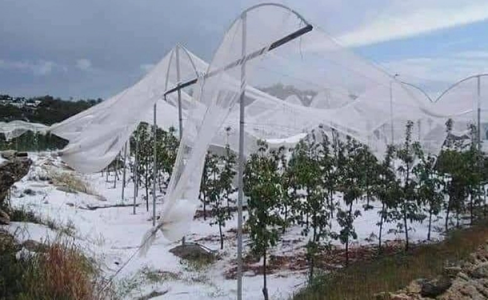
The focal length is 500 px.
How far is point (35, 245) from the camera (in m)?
4.812
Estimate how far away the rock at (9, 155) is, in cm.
593.4
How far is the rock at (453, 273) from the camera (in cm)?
367.2
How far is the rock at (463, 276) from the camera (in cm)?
363.3
